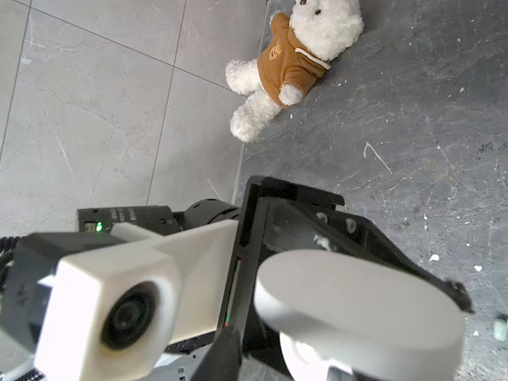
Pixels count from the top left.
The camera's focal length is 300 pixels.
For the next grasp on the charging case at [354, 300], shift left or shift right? Right.
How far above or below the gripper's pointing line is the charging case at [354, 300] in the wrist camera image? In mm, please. 25 mm up.
